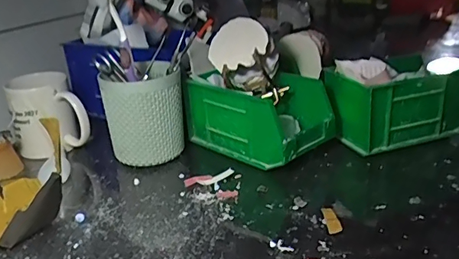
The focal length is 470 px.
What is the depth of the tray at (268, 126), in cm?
59.1
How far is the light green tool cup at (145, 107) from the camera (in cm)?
58.8
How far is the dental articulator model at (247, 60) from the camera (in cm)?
56.0
